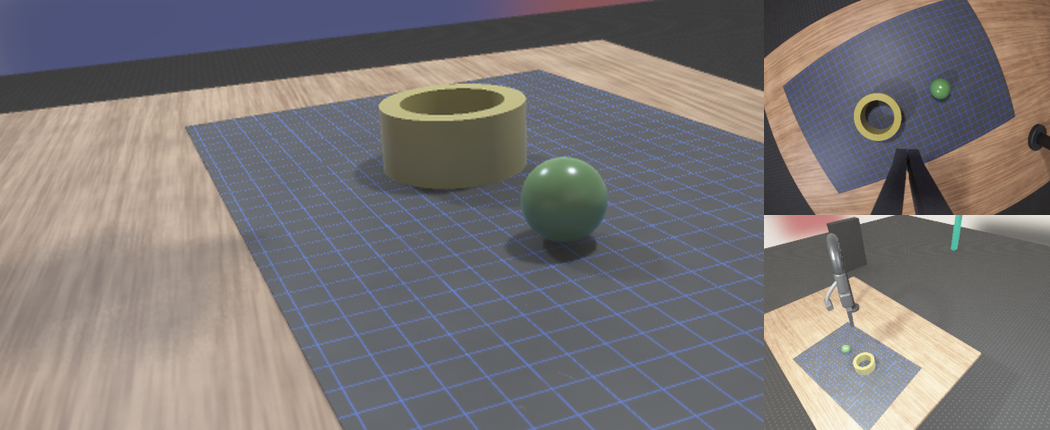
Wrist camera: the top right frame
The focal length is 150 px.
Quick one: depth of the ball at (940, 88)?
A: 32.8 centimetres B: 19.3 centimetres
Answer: A
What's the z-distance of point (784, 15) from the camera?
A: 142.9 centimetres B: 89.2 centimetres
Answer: B
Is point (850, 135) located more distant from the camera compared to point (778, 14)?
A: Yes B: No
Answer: B
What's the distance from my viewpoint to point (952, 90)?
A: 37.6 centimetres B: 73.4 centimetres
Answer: A
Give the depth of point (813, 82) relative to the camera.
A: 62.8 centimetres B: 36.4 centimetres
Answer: B
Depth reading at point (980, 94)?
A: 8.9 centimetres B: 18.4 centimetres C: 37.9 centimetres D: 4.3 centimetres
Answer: C
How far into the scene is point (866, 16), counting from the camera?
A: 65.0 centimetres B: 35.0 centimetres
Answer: B
